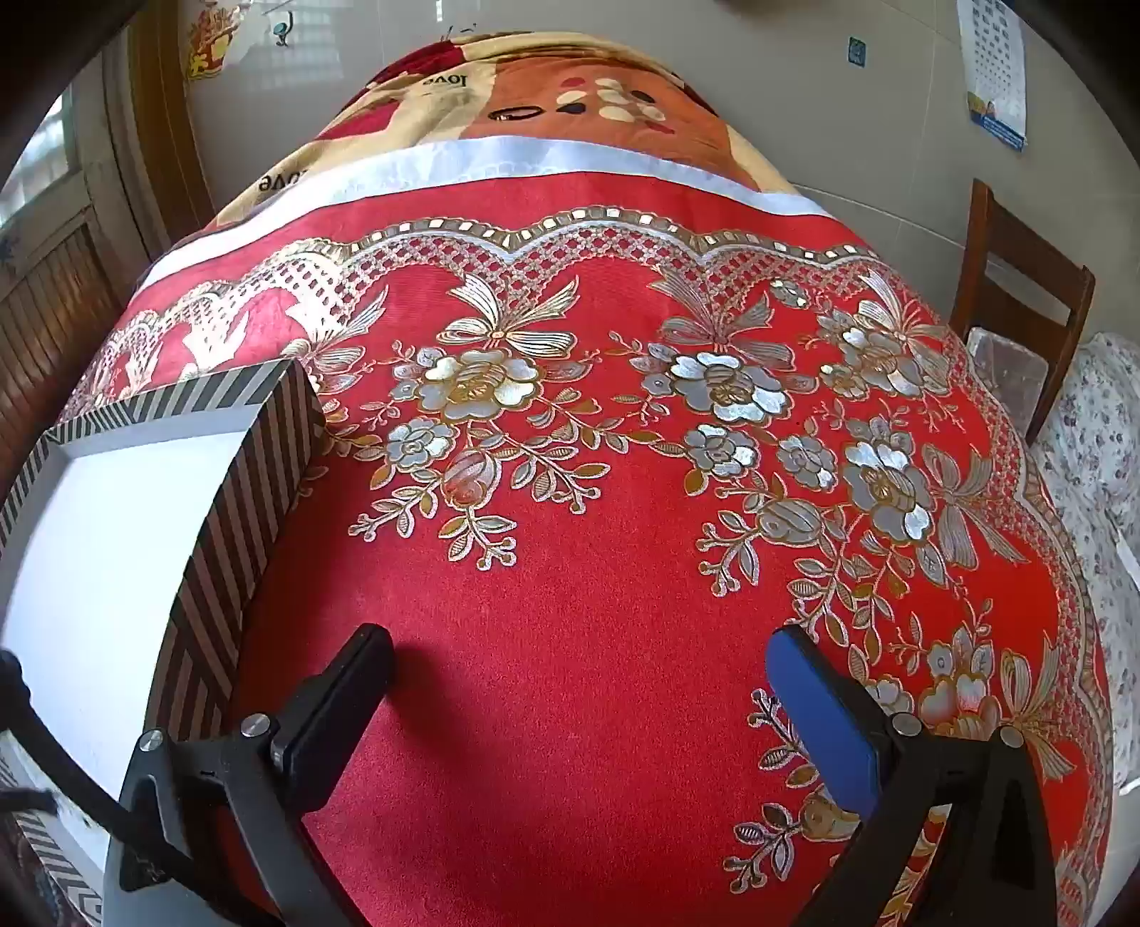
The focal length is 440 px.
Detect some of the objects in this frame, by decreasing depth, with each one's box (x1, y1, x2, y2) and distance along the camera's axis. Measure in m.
red floral tablecloth: [71, 129, 1111, 927]; 0.162 m
striped box: [0, 360, 324, 924]; 0.109 m

